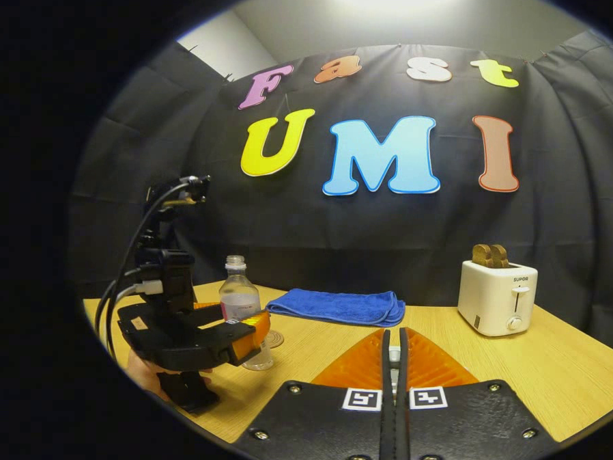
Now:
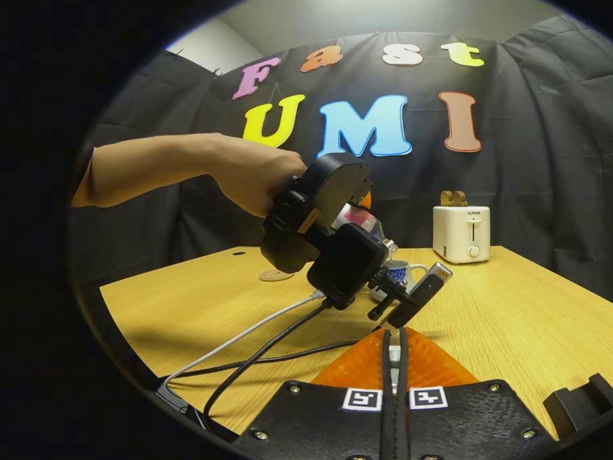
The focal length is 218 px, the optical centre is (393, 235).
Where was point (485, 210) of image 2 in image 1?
[533, 273]
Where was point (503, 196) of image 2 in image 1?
[540, 246]
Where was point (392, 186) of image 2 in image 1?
[412, 233]
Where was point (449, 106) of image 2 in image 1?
[484, 134]
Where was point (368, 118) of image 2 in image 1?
[388, 143]
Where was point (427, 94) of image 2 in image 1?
[458, 118]
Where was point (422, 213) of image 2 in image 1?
[448, 268]
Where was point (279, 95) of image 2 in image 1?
[287, 108]
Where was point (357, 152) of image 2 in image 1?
[372, 186]
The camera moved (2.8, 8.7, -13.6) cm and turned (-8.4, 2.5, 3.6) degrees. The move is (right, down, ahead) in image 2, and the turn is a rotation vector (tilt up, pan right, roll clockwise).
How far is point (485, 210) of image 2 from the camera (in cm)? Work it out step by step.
In image 1: (533, 273)
Lens distortion: too large to triangulate
Depth by eye ≈ 50.7 cm
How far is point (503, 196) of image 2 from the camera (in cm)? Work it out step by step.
In image 1: (540, 246)
Lens distortion: too large to triangulate
Depth by eye ≈ 72.3 cm
